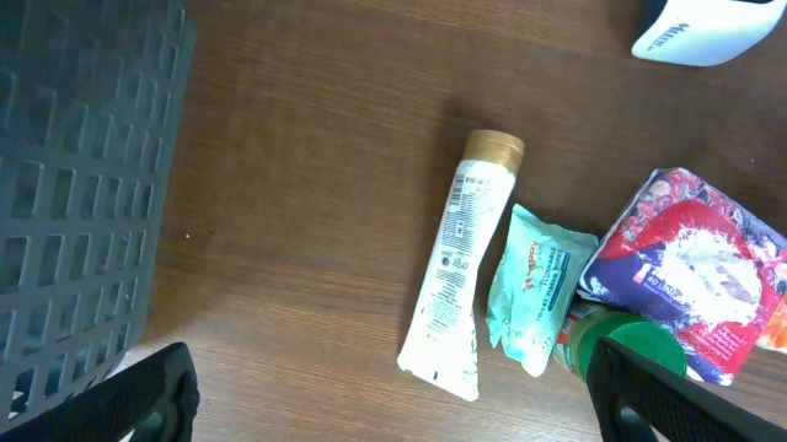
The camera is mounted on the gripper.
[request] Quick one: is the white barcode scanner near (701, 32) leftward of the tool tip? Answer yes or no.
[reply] no
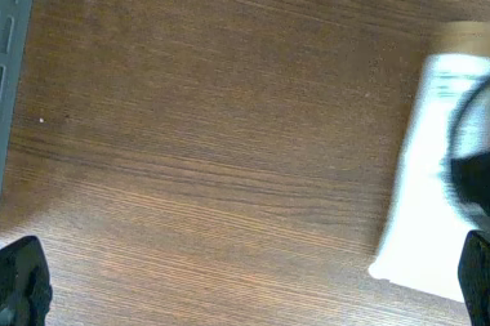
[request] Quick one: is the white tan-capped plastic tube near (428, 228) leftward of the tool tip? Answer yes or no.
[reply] no
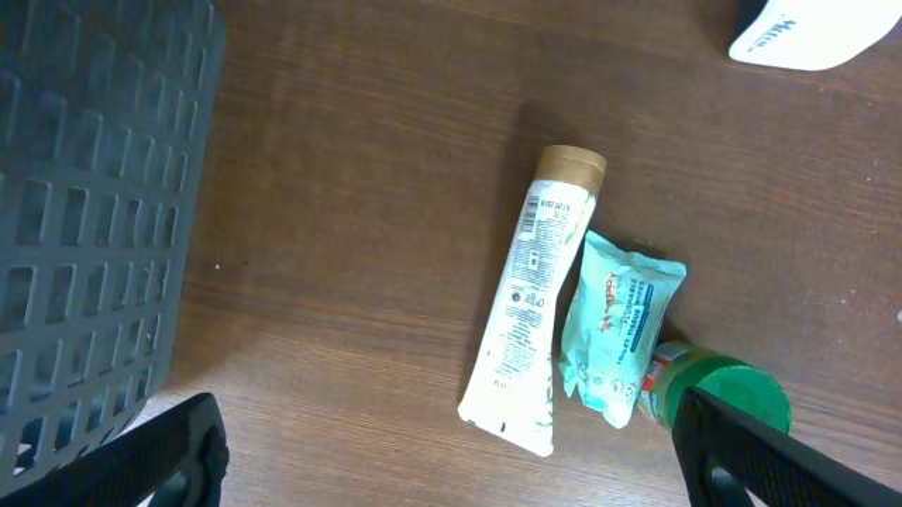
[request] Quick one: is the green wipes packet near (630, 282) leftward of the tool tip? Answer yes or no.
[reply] no
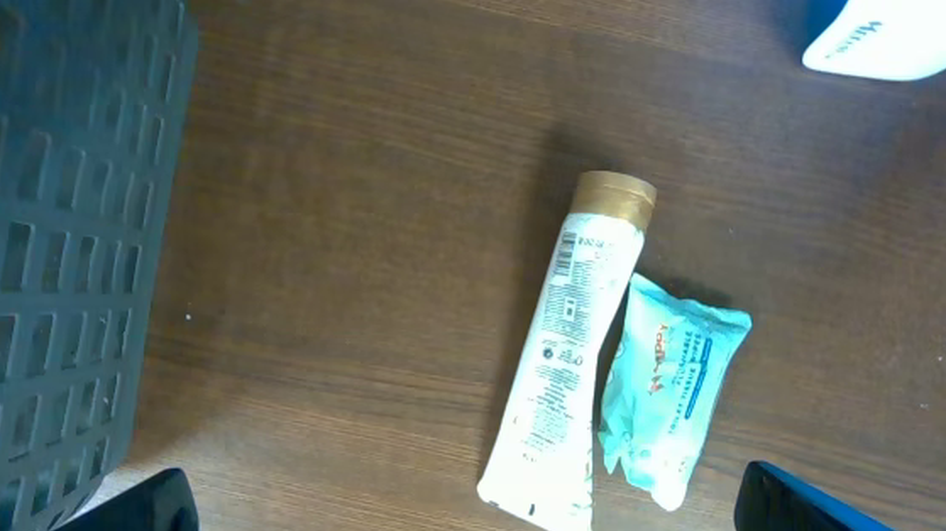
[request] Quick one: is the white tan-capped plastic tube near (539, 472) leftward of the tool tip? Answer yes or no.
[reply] no
